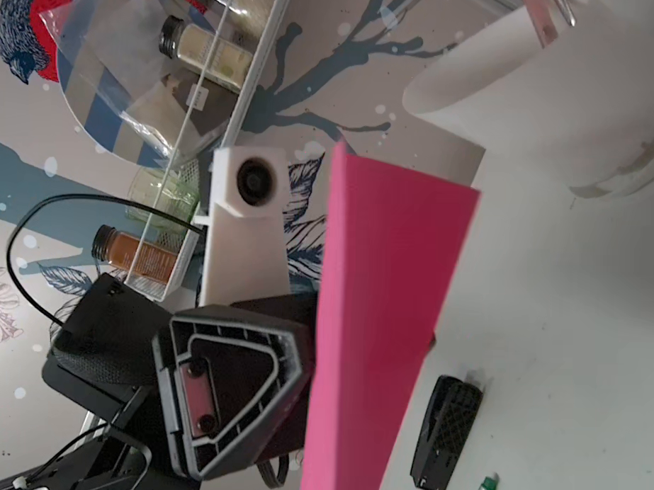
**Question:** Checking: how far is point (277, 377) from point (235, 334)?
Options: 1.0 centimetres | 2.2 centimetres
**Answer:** 2.2 centimetres

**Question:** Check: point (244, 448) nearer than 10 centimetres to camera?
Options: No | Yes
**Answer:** No

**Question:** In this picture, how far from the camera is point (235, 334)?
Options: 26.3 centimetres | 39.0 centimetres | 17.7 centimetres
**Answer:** 17.7 centimetres

